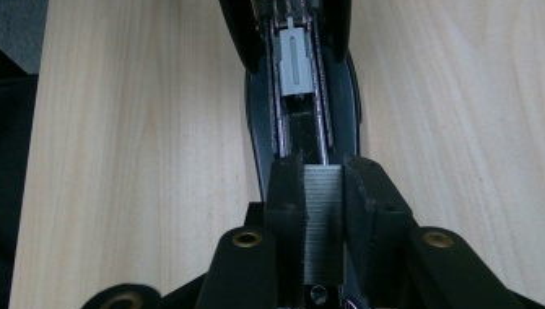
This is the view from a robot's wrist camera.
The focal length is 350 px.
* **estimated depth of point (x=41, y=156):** 19.4 cm
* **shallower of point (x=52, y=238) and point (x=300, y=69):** point (x=300, y=69)
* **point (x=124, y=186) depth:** 18.0 cm
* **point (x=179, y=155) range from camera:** 18.1 cm
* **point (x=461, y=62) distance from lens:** 17.1 cm
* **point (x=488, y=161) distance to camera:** 15.4 cm
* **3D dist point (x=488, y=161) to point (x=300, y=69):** 9.6 cm
